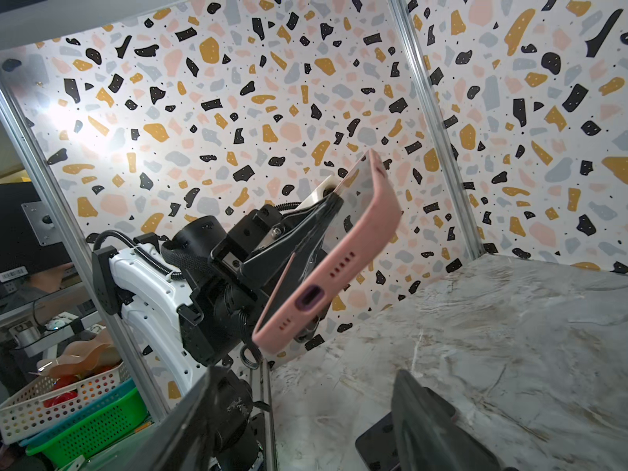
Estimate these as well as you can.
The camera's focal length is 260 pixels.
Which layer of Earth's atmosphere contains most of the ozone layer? The stratosphere
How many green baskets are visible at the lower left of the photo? One
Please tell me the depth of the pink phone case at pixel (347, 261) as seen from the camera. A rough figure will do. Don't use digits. Three inches
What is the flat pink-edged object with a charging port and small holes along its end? A smartphone in a case
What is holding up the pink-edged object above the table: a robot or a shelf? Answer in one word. Robot
